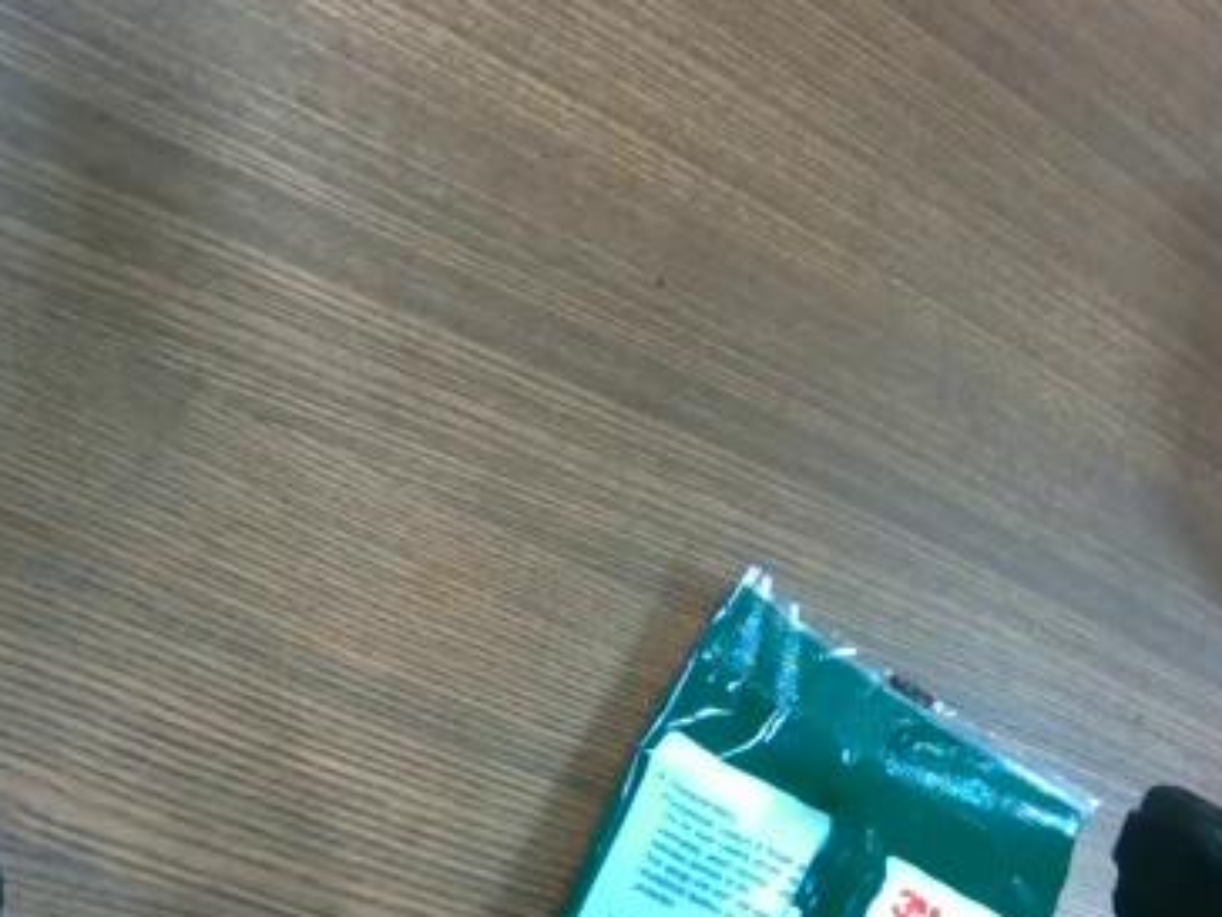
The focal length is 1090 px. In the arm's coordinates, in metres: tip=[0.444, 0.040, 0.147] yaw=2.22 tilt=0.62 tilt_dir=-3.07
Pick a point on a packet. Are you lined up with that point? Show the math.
Packet: pixel (817, 888)
Spot straight below the gripper: (296, 657)
Offset right in the image ≈ 0.128 m
Offset up in the image ≈ -0.061 m
Image right, in the arm's axes = (cos(yaw), sin(yaw)) = (cos(2.22), sin(2.22)) = (-0.605, 0.797)
Image up, in the arm's axes = (-sin(yaw), cos(yaw)) = (-0.797, -0.605)
Move = offset right × image right + offset up × image up = 0.128 × (-0.605, 0.797) + (-0.061) × (-0.797, -0.605) = (-0.029, 0.139) m
Goal = tip + move = (0.444, 0.040) + (-0.029, 0.139) = (0.415, 0.179) m
Distance to move = √((-0.029)² + 0.139²) = 0.142 m
Lined up (within 0.02 m)? 0.142 ≥ 0.02, so no
